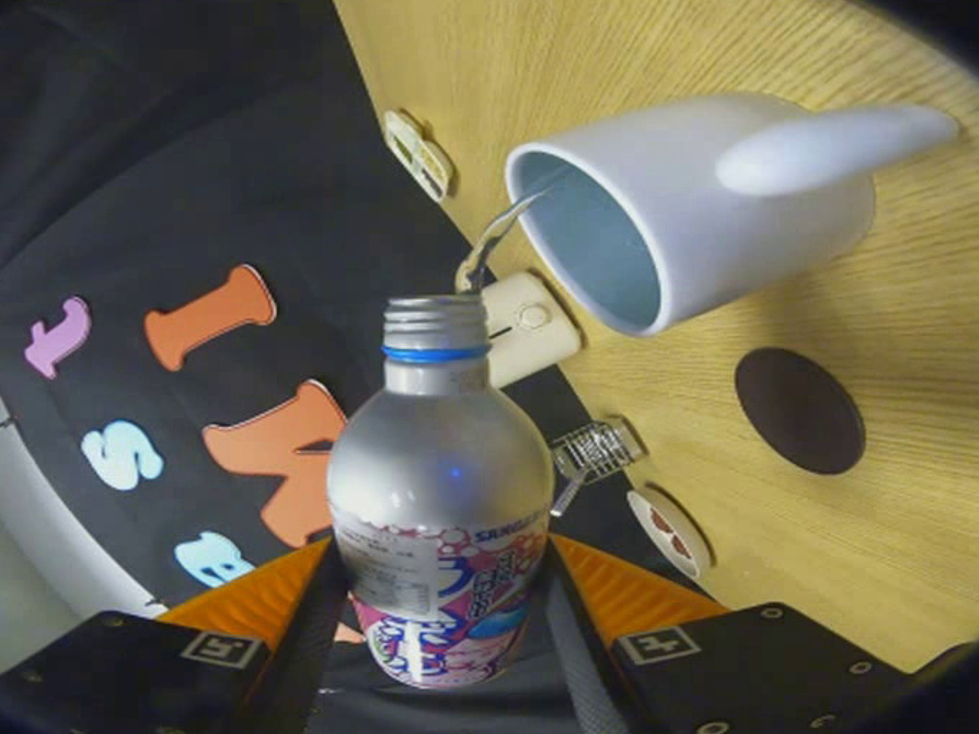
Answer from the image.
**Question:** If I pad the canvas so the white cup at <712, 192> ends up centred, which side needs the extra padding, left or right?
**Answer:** right

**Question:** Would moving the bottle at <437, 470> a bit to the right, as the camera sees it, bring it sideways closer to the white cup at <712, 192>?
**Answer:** yes

